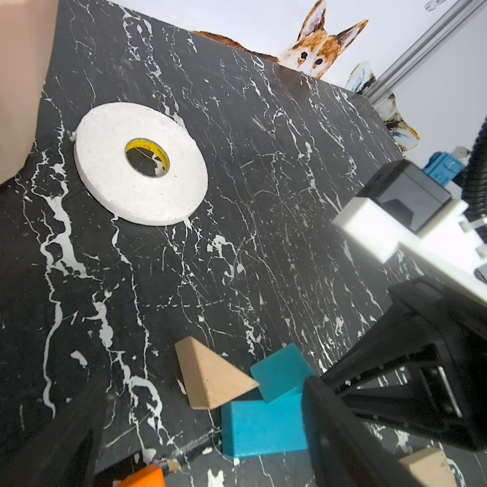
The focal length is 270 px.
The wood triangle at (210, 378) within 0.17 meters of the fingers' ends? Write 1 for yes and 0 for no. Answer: 1
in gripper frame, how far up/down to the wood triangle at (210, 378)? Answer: 0.060 meters down
